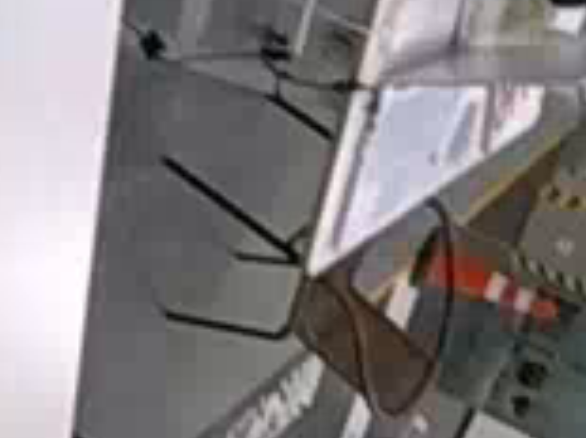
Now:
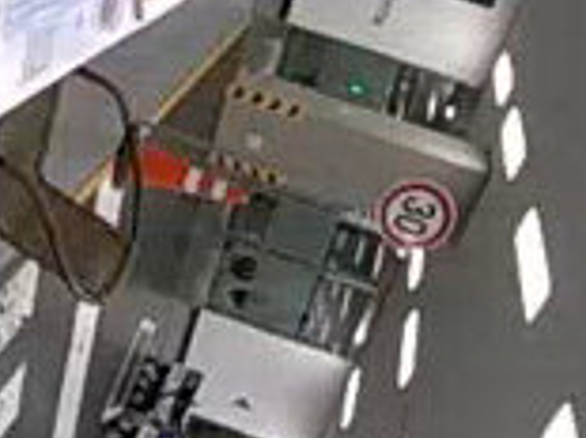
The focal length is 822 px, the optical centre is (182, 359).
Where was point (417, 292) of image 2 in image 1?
out of view
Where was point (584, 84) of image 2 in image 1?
out of view
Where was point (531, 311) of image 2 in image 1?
out of view
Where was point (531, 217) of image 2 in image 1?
out of view
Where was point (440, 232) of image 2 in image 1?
out of view
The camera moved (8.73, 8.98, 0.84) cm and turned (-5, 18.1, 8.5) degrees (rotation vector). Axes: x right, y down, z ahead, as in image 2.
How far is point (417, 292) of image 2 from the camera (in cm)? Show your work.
In image 1: out of view, so can't triangulate
Depth ≈ 914.1 cm
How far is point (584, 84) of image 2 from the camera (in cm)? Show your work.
In image 1: out of view, so can't triangulate
Depth ≈ 577.1 cm
